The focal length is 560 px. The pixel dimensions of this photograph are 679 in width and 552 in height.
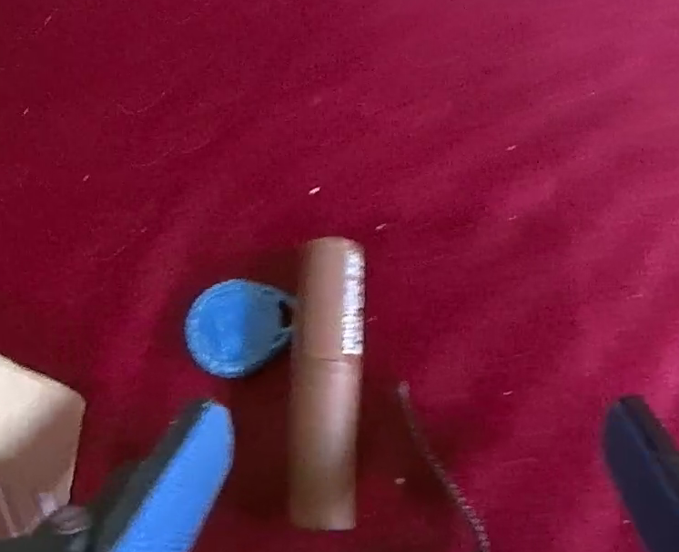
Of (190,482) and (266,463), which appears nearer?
(190,482)

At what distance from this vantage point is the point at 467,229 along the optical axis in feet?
0.514

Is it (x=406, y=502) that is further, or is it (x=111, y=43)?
(x=111, y=43)

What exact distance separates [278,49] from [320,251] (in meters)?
0.091

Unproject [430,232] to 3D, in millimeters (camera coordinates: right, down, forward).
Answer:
(26, -12, 157)

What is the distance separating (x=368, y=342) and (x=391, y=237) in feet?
0.104

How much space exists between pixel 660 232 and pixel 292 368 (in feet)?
0.378

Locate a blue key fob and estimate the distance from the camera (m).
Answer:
[230,332], 0.150 m

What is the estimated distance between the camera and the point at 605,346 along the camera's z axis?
5.41 inches

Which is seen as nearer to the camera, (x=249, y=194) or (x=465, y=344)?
(x=465, y=344)

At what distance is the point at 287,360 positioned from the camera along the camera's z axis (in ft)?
0.486

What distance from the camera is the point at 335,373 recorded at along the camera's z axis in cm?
13.8

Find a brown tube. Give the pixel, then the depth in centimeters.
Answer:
(327,385), 13.7 centimeters

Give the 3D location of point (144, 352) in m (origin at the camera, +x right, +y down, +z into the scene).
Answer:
(-0.056, 0.022, 0.151)

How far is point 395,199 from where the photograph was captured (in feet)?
0.534

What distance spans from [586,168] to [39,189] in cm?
18.8

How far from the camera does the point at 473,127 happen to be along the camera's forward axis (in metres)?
0.171

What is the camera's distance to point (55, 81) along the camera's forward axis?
20.2 centimetres

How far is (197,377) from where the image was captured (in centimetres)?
14.8
